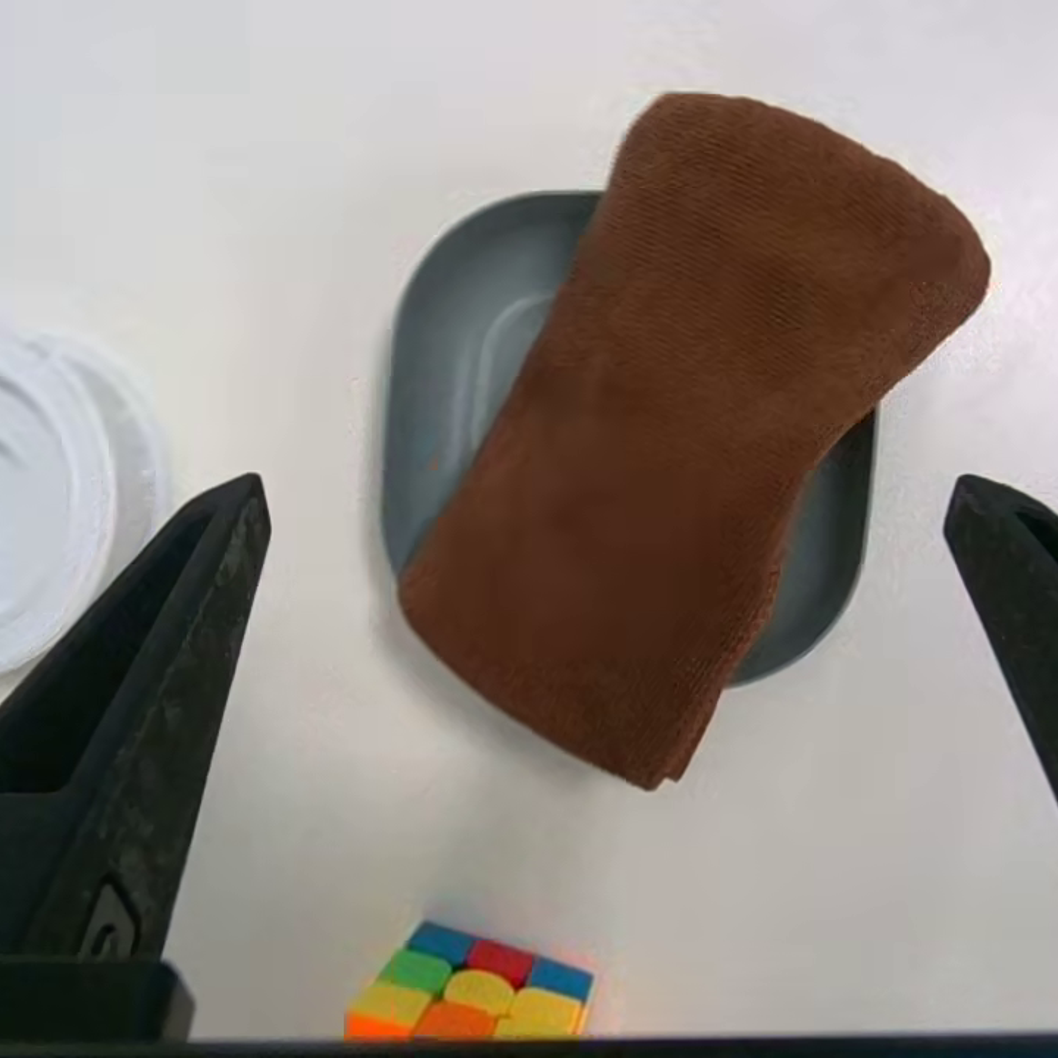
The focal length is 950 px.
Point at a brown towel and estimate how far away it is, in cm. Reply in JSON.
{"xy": [776, 269], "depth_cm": 21.7}
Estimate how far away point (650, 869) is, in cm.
28.4
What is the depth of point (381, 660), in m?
0.294
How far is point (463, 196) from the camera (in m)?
0.289
